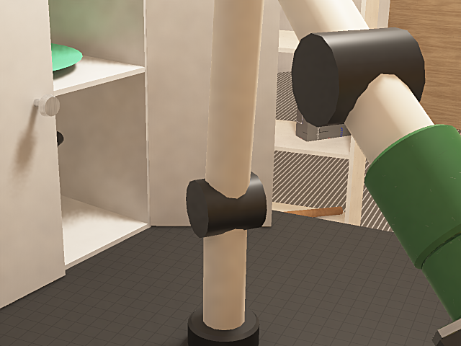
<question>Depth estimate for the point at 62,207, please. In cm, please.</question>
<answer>About 126.5 centimeters.</answer>
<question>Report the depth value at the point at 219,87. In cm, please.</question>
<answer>About 77.1 centimeters.</answer>
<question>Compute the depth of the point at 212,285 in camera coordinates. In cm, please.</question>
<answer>About 86.2 centimeters.</answer>
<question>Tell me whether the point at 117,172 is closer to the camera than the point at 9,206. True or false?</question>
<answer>False.</answer>
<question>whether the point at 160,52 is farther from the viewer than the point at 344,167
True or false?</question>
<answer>False.</answer>
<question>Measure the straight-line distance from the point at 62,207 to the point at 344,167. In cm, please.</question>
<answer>About 245.2 centimeters.</answer>
